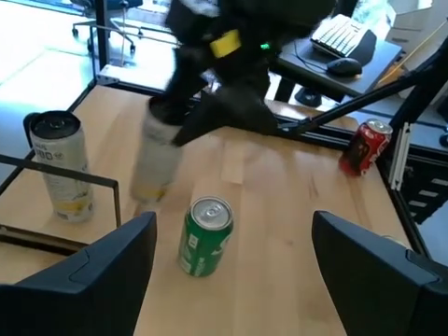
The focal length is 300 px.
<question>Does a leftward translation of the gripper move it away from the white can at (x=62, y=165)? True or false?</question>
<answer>False.</answer>
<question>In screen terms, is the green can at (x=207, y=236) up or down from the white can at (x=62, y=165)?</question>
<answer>Down.</answer>
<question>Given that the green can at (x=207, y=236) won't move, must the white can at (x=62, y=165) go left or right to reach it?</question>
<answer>Right.</answer>
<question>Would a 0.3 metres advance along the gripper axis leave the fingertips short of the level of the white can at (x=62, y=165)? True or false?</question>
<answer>False.</answer>
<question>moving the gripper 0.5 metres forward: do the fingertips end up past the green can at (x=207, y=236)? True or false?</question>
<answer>True.</answer>
